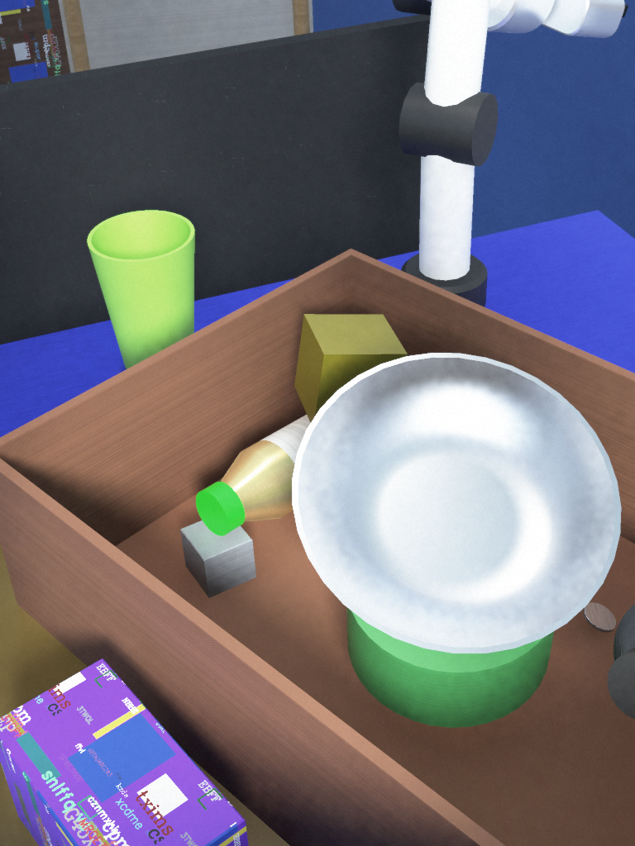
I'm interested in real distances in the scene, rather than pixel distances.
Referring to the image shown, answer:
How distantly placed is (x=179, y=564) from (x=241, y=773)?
0.18m

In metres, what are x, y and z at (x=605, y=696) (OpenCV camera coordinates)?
(0.157, 0.149, 0.632)

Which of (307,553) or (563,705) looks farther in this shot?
(563,705)

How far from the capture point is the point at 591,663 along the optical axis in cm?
65.1

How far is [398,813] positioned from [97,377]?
51.3 cm

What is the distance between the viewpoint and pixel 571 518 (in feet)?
1.96

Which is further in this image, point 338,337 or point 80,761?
point 338,337

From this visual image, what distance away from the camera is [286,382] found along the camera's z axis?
2.622 ft

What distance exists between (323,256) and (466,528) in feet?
2.54

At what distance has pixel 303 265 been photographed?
133.1 cm

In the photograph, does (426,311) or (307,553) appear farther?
(426,311)

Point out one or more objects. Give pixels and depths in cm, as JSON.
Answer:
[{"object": "coin", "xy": [599, 617], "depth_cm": 66.9}, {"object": "cube", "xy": [217, 558], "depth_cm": 68.7}]

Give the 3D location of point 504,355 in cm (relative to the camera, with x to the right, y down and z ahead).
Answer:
(11.8, -4.2, 73.1)

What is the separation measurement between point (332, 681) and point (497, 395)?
184 mm

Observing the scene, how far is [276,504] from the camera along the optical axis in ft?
2.29

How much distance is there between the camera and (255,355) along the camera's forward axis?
2.504ft

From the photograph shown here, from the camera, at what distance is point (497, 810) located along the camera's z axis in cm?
57.9

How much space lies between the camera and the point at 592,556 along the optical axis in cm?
57.7
